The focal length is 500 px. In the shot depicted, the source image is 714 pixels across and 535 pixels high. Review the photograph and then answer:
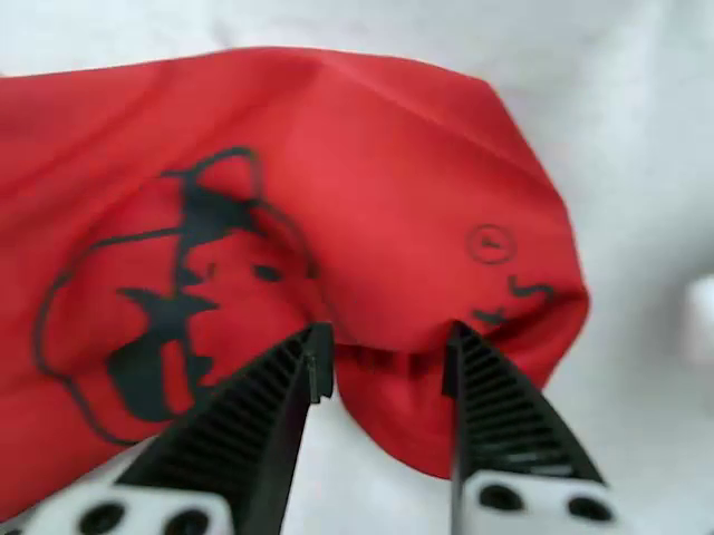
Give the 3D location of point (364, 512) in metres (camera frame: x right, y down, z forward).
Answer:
(0.003, 0.101, 0.208)

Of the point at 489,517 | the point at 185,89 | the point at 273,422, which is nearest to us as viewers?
the point at 489,517

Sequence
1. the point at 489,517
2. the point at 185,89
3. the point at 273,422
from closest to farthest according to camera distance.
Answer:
the point at 489,517 → the point at 273,422 → the point at 185,89

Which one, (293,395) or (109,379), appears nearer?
(293,395)

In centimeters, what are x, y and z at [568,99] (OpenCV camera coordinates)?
(7.3, -5.7, 17.5)

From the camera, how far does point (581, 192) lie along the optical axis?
17.9 cm

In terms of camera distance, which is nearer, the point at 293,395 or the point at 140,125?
the point at 293,395

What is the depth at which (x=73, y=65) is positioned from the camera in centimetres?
19.4

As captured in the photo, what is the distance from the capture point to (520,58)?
175 mm

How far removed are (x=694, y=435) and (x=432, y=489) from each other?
0.10 metres

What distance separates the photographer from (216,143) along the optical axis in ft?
0.56

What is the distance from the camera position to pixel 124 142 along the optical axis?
0.17m

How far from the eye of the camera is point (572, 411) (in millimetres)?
191

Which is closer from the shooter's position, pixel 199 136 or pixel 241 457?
pixel 241 457

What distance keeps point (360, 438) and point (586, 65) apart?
16.1 cm

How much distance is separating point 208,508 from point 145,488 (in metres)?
0.01

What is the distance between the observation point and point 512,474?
8.0 cm

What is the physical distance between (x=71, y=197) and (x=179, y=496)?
0.14m

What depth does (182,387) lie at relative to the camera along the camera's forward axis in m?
0.18

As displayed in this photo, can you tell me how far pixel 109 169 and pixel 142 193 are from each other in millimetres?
13

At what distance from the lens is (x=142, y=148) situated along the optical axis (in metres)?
0.17

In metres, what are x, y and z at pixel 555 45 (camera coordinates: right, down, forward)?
(0.068, -0.075, 0.173)

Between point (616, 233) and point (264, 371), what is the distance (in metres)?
0.14
